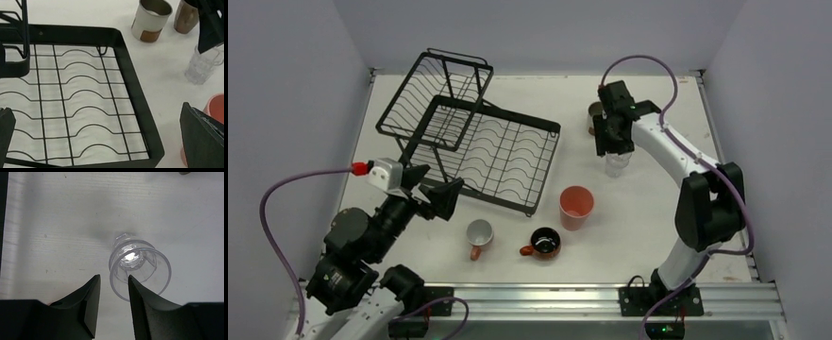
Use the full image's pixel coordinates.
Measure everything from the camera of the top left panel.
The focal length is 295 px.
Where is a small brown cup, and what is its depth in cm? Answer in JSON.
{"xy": [188, 13], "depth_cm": 69.2}
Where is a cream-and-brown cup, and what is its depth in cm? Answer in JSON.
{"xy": [152, 18], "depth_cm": 63.3}
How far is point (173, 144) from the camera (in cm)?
51.8
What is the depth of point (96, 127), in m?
0.477
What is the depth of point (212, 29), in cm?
48.8
